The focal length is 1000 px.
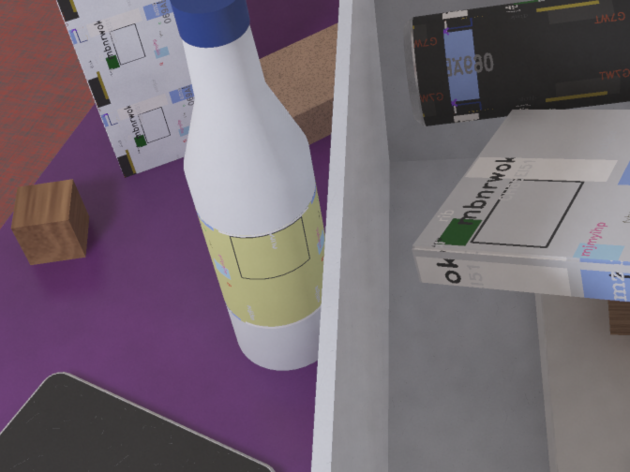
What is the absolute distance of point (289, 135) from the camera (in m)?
0.456

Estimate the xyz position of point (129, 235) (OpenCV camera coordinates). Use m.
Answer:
(-0.118, 0.000, 0.641)

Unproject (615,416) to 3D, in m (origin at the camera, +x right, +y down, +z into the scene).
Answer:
(0.144, 0.086, 0.474)

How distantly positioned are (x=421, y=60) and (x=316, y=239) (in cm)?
10.4

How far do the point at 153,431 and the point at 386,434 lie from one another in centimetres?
12.5

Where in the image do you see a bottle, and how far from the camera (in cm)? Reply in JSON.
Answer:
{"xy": [252, 189], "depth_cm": 45.3}

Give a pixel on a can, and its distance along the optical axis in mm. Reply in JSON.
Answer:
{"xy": [550, 56], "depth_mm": 450}

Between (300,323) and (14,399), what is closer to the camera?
(300,323)

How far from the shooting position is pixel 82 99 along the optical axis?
2.049 meters

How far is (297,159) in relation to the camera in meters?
0.461

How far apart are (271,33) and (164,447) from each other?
357 mm

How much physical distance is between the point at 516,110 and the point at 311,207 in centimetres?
10.8

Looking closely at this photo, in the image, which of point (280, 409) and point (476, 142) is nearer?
point (280, 409)

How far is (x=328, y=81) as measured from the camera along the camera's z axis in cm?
66.9

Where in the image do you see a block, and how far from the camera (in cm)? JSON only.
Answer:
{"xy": [51, 222], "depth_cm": 60.8}

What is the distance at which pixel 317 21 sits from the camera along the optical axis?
766 mm

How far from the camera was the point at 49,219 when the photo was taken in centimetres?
61.0

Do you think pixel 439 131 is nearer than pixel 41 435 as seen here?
No

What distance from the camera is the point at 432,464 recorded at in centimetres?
50.6

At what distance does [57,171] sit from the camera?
2.260ft
